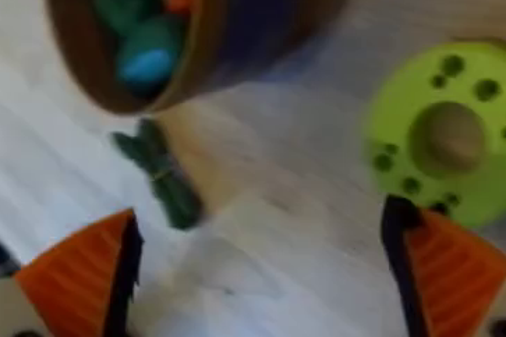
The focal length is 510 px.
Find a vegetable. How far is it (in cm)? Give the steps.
Pixel: (162, 178)
Opposite edges: (135, 132), (196, 223)
Span in the image = √((196 − 135)² + (223 − 132)²) = 110 px
Actual span ≈ 9.8 cm
Distance = focal length × actual span / span in the image = 510 × 9.8 / 110 = 45.4 cm
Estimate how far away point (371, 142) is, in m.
0.278
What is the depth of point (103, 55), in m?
0.321
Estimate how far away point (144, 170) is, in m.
0.429
